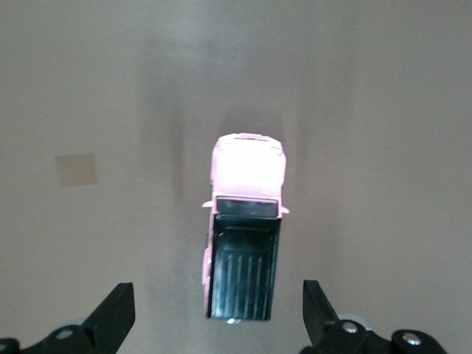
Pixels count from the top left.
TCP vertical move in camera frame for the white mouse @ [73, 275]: No white mouse in view.
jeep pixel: [248, 221]
